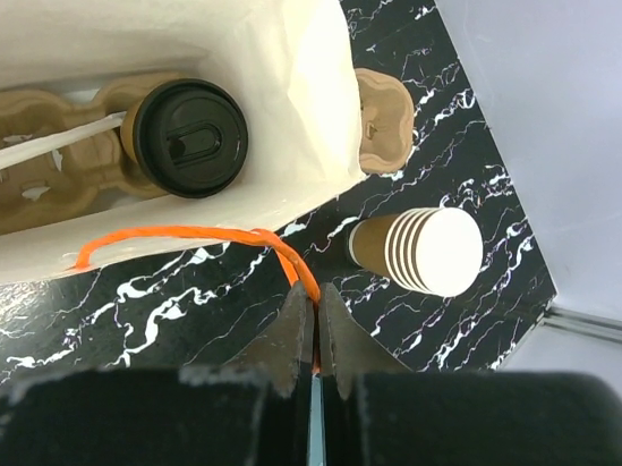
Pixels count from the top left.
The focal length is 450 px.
- camera-to-carrier at x=20, y=188 distance (cm): 35.4
- real distance the carrier at x=20, y=188 to the takeout coffee at x=186, y=137 (cm): 14.6
- camera range to the takeout coffee at x=186, y=137 (cm): 32.5
- the spot at pixel x=494, y=288 camera distance (cm): 67.4
